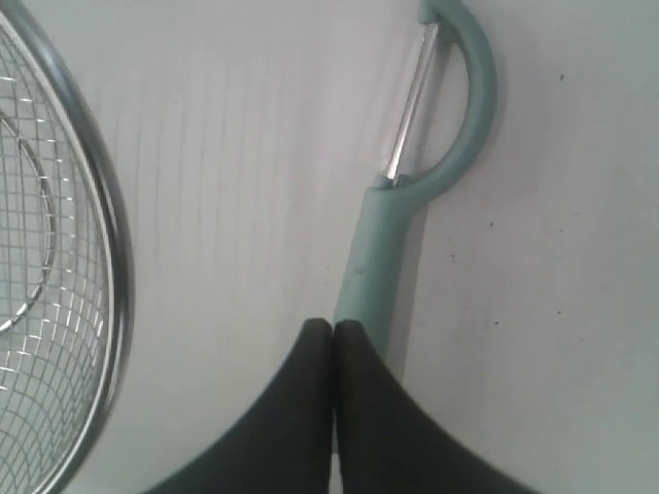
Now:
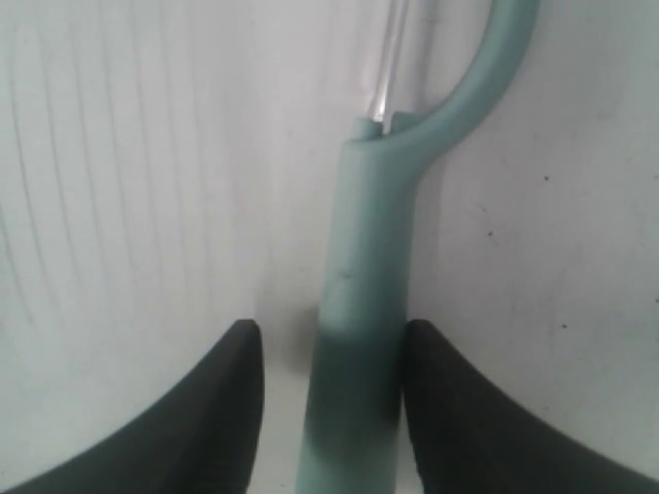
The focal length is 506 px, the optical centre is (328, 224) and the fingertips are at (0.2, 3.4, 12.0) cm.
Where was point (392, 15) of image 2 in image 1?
[405, 115]
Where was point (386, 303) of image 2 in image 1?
[383, 296]
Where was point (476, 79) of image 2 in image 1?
[452, 159]
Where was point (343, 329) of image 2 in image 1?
[353, 310]
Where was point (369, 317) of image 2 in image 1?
[370, 305]
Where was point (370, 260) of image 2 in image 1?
[374, 268]
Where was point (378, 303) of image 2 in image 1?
[377, 297]
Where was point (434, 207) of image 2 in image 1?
[419, 236]
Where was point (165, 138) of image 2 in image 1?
[253, 172]
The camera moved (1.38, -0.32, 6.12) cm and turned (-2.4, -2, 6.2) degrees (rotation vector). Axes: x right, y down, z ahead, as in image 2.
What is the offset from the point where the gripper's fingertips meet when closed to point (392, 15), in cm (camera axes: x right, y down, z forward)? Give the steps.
Match in image 1: (405, 115)
Lens distortion: small
With the camera's turn undone = (405, 115) rotated by (2.4, 2, -6.2) degrees = (410, 83)
Shift in y = 83 - 15 = 68 px
Pixels from centre = 83 - 224 = -141 px
Depth = (focal length * move down - pixels from centre * move ahead) / shift = (506 * (-0.32) - (-141) * 6.12) / 68 = (-161.92 - (-862.92)) / 68 = 701 / 68 = 10.3 cm
Right of the camera = (x - centre x) * depth / focal length = (392 - 328) * 10.3 / 506 = 1.3 cm
Down from the camera = (y - centre y) * depth / focal length = (15 - 224) * 10.3 / 506 = -4.3 cm
From the fingertips = (right, down, depth) - fingertips = (1.3, -4.3, 10.3) - (0.2, 3.4, 12.0) = (1.1, -7.7, -1.7) cm
Is that point where the fingertips would close? no
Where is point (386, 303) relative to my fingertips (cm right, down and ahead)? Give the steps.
Match in image 1: (383, 296)
Lens distortion: small
With the camera's turn undone = (383, 296) rotated by (2.4, 2, -6.2) degrees = (407, 268)
Shift in y = 268 - 303 = -35 px
Pixels from centre = 268 - 224 = 44 px
Depth = (focal length * move down - pixels from centre * move ahead) / shift = (506 * (-0.32) - 44 * 6.12) / (-35) = (-161.92 - 269.28) / (-35) = -431.2 / (-35) = 12.3 cm
Right of the camera = (x - centre x) * depth / focal length = (386 - 328) * 12.3 / 506 = 1.4 cm
Down from the camera = (y - centre y) * depth / focal length = (303 - 224) * 12.3 / 506 = 1.9 cm
From the fingertips = (right, down, depth) - fingertips = (1.4, 1.9, 12.3) - (0.2, 3.4, 12.0) = (1.2, -1.5, 0.3) cm
Is that point where the fingertips would close? maybe
